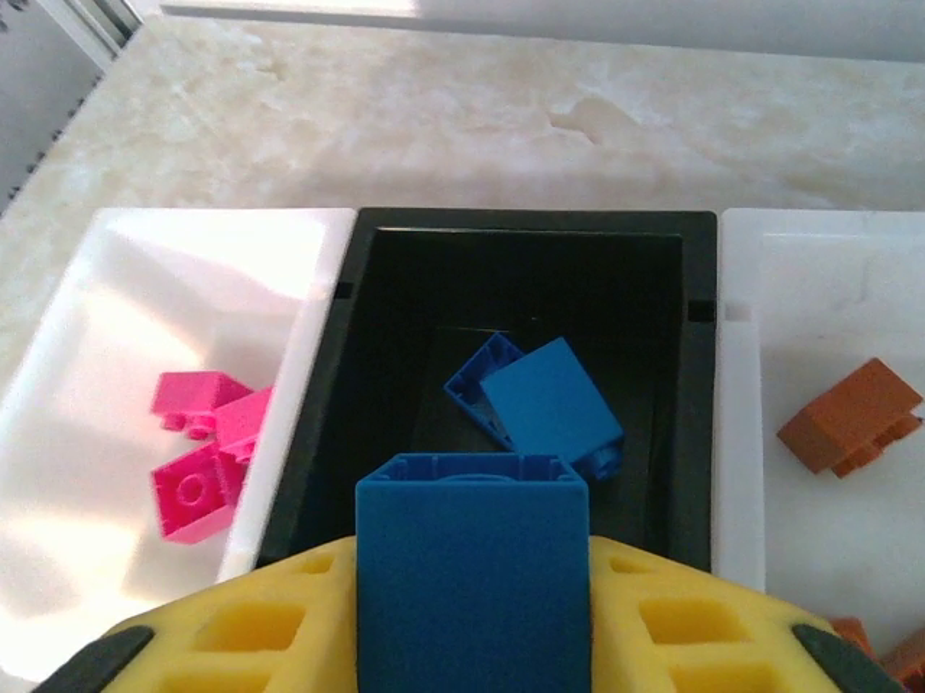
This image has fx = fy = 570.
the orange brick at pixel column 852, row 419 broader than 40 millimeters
No
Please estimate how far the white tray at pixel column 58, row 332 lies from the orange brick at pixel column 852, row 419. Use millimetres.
About 285 millimeters
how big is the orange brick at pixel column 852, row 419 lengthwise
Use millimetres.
About 42 millimeters
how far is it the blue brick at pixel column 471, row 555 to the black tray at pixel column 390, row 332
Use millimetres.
About 146 millimeters
